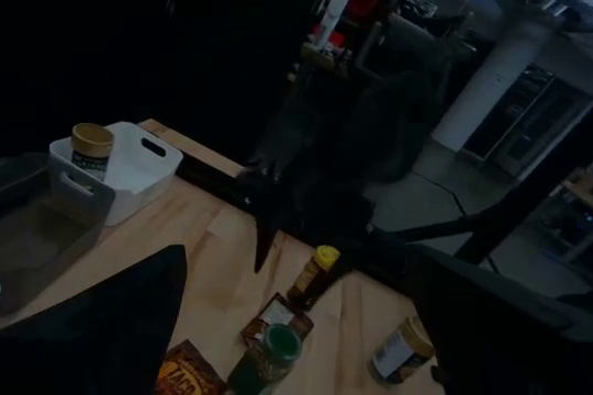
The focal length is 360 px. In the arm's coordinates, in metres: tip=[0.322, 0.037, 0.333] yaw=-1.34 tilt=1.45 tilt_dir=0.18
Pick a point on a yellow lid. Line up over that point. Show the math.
Yellow lid: pixel (326, 254)
Going straight down, the gripper lands: below the image
Error right in the image ≈ 0.180 m
Error up in the image ≈ 0.358 m
Image right, in the arm's axes = (cos(yaw), sin(yaw)) = (cos(-1.34), sin(-1.34)) = (0.229, -0.973)
Image up, in the arm's axes = (-sin(yaw), cos(yaw)) = (0.973, 0.229)
Move = error right × image right + error up × image up = 0.180 × (0.229, -0.973) + 0.358 × (0.973, 0.229) = (0.390, -0.093) m
Goal = tip + move = (0.322, 0.037) + (0.390, -0.093) = (0.712, -0.056) m
Distance to move = √(0.390² + (-0.093)²) = 0.401 m
Already lined up (within 0.02 m)? 0.401 ≥ 0.02, so no
